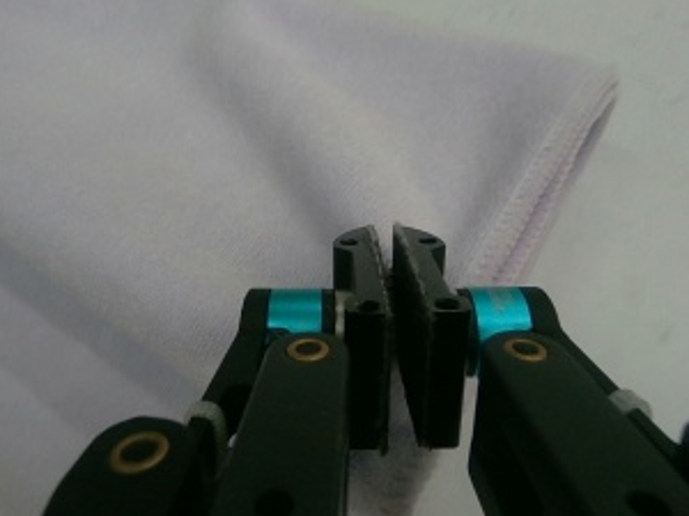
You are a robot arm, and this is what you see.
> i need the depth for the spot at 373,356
8.1 cm
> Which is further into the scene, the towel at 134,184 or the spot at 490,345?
The towel at 134,184
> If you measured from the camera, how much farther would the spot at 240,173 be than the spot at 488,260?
3.6 cm
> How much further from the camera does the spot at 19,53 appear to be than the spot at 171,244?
5.7 cm
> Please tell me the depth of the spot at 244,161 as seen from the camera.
16.1 cm
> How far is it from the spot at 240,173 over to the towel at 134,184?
3.5 cm
